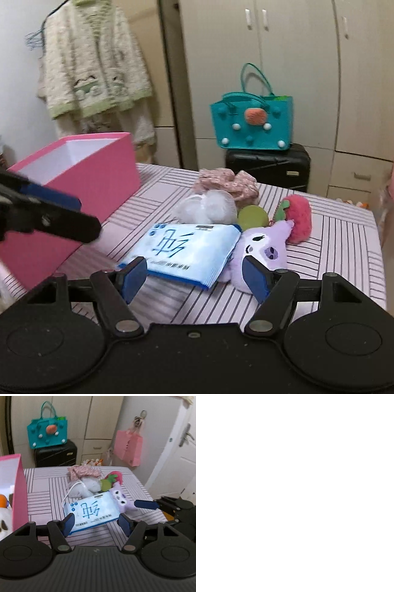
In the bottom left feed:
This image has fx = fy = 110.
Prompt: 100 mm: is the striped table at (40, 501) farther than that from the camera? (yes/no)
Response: yes

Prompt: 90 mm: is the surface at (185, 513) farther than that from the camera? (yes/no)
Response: yes

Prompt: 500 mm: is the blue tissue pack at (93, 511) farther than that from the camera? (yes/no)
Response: no

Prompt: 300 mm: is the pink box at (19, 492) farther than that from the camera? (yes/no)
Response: no

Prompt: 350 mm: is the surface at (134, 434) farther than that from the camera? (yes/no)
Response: yes

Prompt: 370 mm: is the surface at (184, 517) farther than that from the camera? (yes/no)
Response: no

